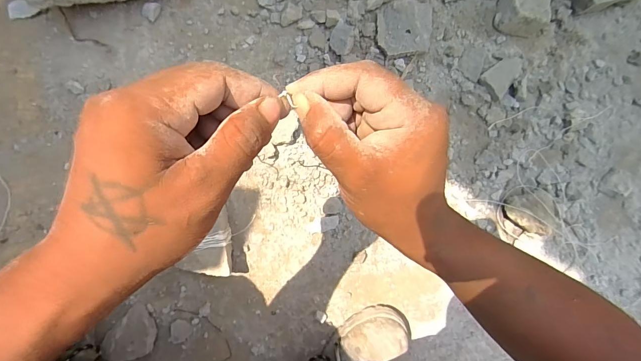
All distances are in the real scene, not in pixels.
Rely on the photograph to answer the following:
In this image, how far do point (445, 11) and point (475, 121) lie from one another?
18.7 cm

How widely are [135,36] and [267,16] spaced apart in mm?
189

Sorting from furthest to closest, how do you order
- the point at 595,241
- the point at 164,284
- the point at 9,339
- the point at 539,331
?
the point at 595,241 → the point at 164,284 → the point at 539,331 → the point at 9,339

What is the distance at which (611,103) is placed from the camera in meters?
0.63

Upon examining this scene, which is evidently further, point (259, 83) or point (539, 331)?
point (539, 331)

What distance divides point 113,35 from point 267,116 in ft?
1.43

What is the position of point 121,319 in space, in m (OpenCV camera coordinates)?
(-0.278, 0.193, 0.481)

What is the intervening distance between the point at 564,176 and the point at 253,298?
0.57 m

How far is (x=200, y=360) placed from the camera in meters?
0.51

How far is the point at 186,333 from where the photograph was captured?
1.634ft

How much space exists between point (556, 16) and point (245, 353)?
763mm

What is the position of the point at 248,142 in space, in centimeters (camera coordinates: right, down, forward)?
(-3.3, -1.8, 15.4)

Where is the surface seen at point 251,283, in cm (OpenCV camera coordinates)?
(-10.6, 15.4, 52.1)

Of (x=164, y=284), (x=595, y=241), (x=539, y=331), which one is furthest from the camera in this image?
(x=595, y=241)

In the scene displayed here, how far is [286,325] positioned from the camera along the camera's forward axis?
1.747 ft

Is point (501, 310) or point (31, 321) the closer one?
point (31, 321)

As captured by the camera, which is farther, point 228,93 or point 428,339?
point 428,339

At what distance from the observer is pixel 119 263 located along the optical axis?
13.7 centimetres

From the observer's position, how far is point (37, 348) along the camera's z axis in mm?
128

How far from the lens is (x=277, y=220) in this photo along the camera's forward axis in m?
0.52

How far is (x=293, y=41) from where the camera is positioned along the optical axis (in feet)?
1.68

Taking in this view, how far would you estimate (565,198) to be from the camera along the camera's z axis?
597 mm

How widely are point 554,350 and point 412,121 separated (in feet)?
0.61
